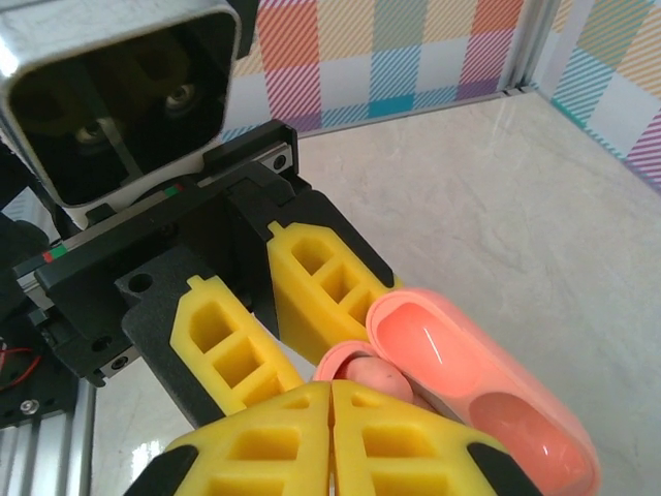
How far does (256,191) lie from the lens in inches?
4.74

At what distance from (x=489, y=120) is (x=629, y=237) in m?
0.270

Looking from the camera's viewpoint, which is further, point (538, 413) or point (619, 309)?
point (619, 309)

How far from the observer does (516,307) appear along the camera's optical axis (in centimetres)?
42.9

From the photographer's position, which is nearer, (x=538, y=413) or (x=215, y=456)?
(x=215, y=456)

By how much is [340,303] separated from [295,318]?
19 millimetres

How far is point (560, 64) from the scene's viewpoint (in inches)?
26.17

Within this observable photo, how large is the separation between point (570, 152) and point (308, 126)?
0.413m

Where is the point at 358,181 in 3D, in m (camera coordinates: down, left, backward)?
(-0.094, -0.046, -0.561)

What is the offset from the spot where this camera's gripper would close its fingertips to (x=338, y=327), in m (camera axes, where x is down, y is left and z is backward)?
(-0.014, -0.002, -0.017)

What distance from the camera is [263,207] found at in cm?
11.8

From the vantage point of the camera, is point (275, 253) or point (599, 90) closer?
point (275, 253)

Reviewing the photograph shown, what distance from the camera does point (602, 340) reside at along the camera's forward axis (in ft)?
1.317

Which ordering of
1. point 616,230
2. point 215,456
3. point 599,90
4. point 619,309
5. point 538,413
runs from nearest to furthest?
point 215,456 < point 538,413 < point 619,309 < point 616,230 < point 599,90

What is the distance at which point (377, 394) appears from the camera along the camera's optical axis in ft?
0.266

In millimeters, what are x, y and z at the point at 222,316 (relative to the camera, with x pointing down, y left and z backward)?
(17, 26, -103)

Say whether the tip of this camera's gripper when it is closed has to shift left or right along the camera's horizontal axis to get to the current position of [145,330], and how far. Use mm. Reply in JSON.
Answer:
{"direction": "left", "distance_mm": 44}

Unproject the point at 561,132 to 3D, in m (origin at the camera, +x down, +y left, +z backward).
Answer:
(-0.179, -0.361, -0.617)

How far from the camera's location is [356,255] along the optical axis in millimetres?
118

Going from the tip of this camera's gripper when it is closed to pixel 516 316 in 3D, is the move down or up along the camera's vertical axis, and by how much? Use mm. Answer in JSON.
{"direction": "down", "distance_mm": 35}

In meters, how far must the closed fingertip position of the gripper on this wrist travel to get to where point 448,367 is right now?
0.029

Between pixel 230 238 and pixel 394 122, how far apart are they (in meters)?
0.569

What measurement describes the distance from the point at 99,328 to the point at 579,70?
75.7 cm

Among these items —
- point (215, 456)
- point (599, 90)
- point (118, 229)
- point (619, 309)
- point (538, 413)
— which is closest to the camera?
point (215, 456)

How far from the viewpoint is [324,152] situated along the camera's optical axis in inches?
23.77

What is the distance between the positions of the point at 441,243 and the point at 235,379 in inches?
16.61

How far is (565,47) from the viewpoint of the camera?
0.648 m
